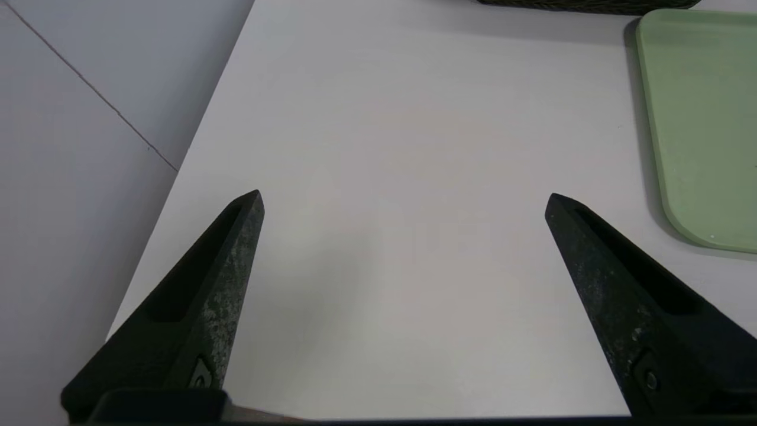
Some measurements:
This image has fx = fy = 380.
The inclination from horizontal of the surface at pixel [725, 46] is 1°.
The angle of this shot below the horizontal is 64°.
